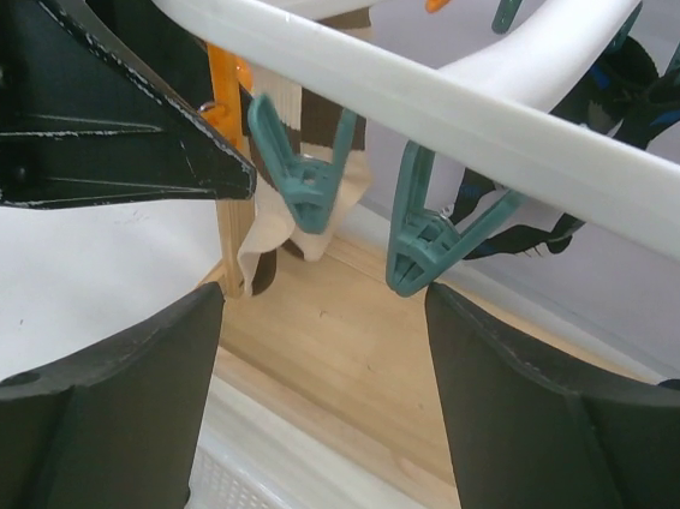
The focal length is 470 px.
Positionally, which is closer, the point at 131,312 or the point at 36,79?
the point at 36,79

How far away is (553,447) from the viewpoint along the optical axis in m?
0.069

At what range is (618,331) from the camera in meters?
0.663

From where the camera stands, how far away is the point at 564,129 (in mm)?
87

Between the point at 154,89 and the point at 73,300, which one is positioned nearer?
the point at 154,89

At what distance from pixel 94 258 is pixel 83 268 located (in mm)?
19

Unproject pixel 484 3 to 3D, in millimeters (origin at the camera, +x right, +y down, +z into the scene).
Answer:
(150, -260, 479)

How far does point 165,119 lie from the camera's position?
0.145 metres

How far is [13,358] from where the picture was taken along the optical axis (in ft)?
1.743

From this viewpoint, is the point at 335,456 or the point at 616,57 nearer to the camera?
the point at 616,57

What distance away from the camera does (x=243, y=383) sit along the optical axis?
52.7 cm

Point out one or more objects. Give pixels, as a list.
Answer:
- teal pin (305,183)

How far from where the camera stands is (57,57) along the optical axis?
0.420 ft

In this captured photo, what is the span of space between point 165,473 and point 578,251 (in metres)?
0.623

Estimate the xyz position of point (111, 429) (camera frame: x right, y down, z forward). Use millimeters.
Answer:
(-38, 29, 76)

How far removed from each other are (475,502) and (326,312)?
518mm

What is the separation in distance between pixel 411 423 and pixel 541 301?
11.29 inches

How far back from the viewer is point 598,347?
66.4 cm
